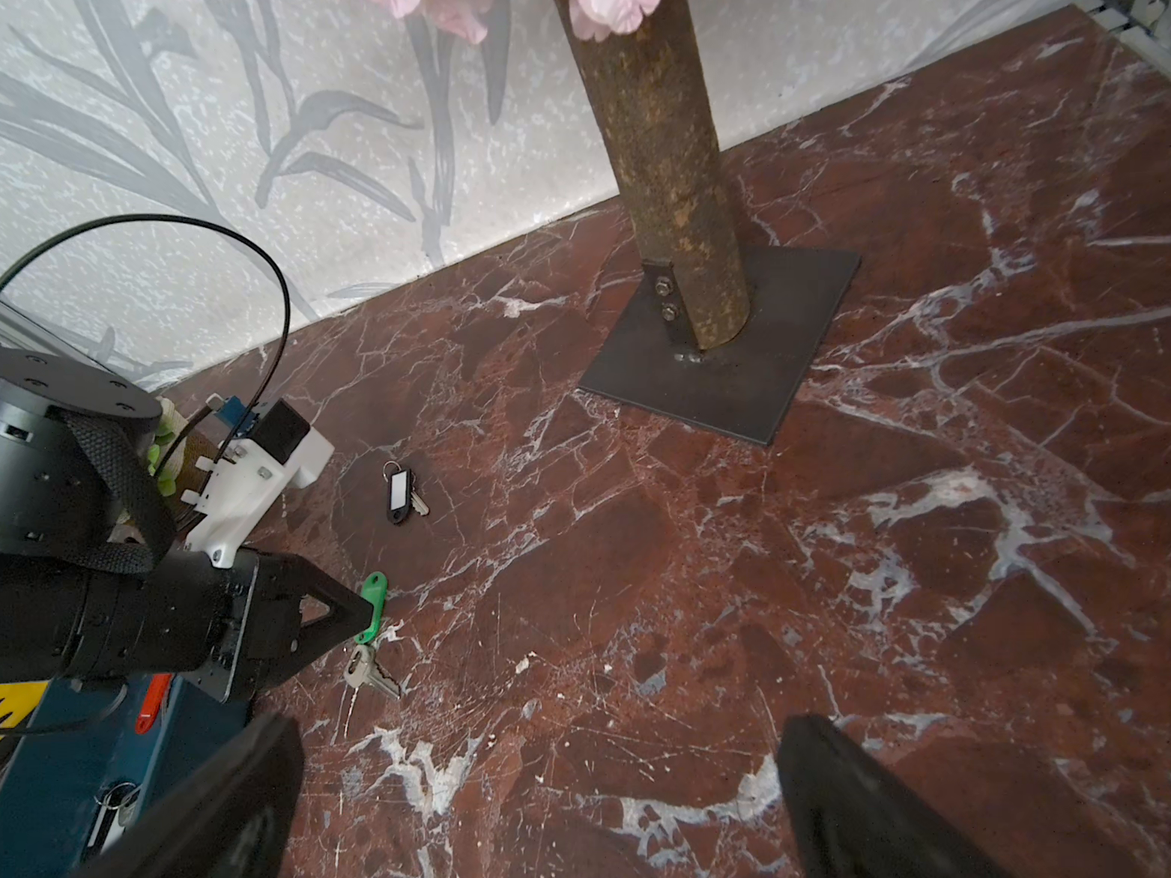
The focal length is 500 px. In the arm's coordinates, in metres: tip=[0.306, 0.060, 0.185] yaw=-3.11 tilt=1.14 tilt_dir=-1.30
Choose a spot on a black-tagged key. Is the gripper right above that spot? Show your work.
Black-tagged key: at (398, 495)
Going straight down, the gripper lands at: (721, 794)
Offset right in the picture ≈ -0.214 m
Offset up in the picture ≈ 0.192 m
Picture right, in the arm's axes = (cos(yaw), sin(yaw)) = (cos(-3.11), sin(-3.11)) = (-1.000, -0.032)
Picture up, in the arm's axes = (-sin(yaw), cos(yaw)) = (0.032, -1.000)
Move = offset right * picture right + offset up * picture up = -0.214 * (-1.000, -0.032) + 0.192 * (0.032, -1.000) = (0.220, -0.185) m
Goal = tip + move = (0.306, 0.060) + (0.220, -0.185) = (0.526, -0.125) m
Distance to move = sqrt(0.220^2 + (-0.185)^2) = 0.287 m
Lined up (within 0.02 m)? 0.287 >= 0.02, so no
